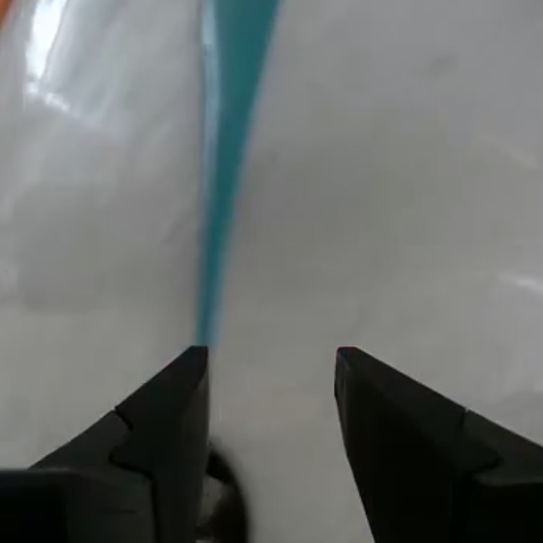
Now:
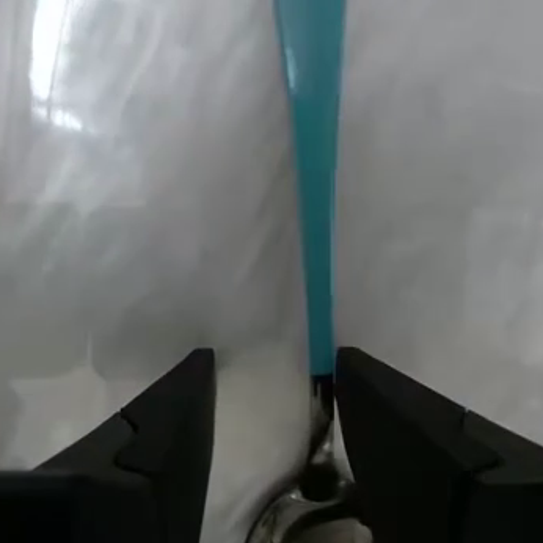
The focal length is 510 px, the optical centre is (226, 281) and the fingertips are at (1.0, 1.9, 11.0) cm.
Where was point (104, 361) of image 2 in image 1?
[45, 311]
